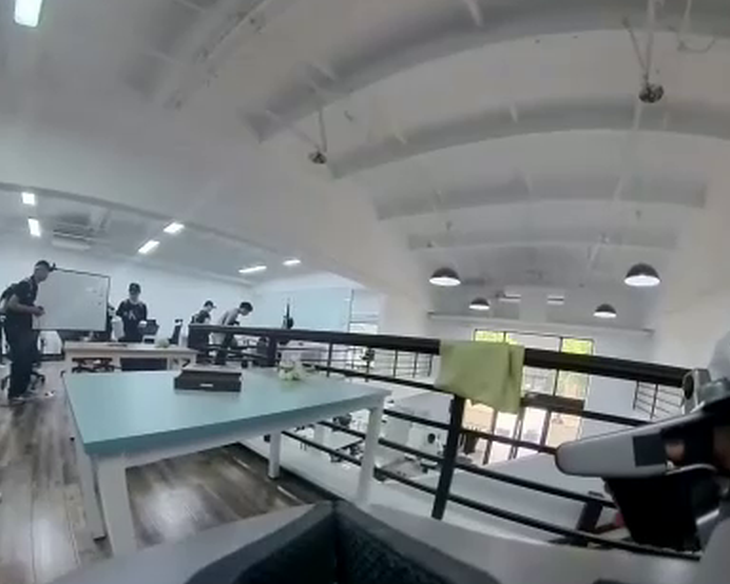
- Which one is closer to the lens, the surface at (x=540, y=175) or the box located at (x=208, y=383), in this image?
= box located at (x=208, y=383)
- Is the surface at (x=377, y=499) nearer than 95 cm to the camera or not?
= no
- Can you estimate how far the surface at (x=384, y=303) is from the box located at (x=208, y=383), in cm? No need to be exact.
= 510
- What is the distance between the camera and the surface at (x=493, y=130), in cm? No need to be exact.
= 342
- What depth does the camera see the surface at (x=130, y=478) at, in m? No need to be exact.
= 1.12
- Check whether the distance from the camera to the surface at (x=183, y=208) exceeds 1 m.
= yes
